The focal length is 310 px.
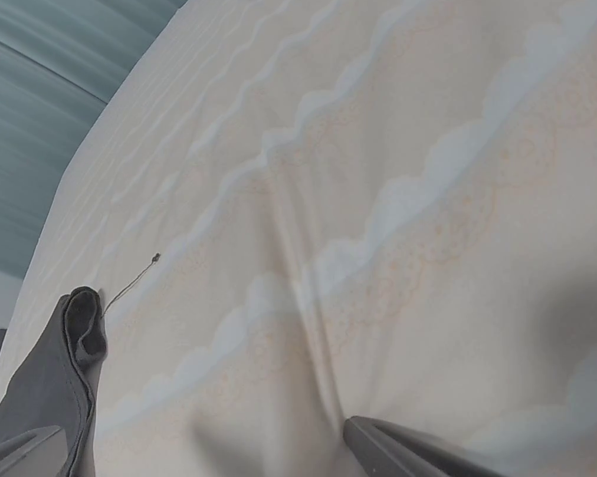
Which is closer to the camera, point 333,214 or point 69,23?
point 333,214

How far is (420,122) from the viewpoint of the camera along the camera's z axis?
0.357 feet

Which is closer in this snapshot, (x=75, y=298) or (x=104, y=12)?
(x=75, y=298)

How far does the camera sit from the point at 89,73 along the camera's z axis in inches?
45.97

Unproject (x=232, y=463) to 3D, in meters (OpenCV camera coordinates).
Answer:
(-0.017, 0.074, 0.083)

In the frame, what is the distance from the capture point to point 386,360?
7.9 centimetres

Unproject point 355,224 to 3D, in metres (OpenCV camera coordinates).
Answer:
(0.019, -0.005, 0.106)

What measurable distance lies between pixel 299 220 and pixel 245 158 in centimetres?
6.3

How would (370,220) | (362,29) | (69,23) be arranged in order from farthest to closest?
(69,23) → (362,29) → (370,220)

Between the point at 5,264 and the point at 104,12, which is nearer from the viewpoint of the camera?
the point at 104,12

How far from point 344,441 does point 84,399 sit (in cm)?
16.8

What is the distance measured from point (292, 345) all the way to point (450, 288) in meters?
0.049

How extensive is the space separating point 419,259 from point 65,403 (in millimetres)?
229

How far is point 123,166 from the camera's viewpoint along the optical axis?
33.4cm

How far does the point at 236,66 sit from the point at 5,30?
1.587 metres

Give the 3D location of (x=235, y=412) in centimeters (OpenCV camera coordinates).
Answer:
(-1.9, 5.9, 9.3)

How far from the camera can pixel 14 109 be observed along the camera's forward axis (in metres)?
1.073

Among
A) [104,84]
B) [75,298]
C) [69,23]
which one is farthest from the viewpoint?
[104,84]

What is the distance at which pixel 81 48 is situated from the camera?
42.43 inches

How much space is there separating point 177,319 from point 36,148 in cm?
183.1

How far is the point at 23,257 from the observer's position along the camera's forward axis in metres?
1.643

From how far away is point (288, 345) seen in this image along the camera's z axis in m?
0.097

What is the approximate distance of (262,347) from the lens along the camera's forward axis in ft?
0.333
